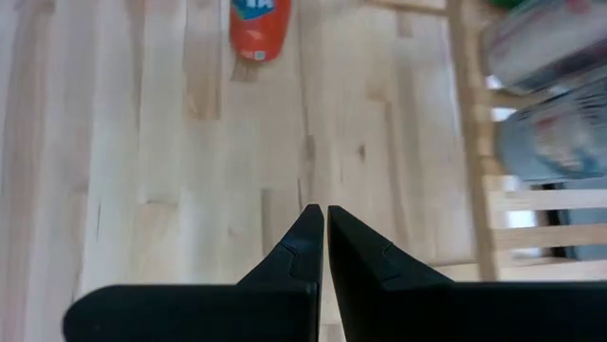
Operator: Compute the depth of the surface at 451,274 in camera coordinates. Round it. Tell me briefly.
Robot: I'd say 38 centimeters.
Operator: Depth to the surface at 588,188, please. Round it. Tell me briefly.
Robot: The camera is 24 centimeters from the surface at 588,188.
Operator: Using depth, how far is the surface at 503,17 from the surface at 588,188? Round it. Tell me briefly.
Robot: Around 15 centimeters.
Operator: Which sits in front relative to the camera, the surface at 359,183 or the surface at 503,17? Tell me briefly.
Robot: That's the surface at 503,17.
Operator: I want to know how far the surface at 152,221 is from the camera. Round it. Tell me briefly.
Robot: About 32 centimeters from the camera.
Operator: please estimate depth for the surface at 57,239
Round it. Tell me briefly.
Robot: Looks like 30 centimeters.
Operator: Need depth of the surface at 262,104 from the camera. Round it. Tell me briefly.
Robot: Depth: 37 centimeters.
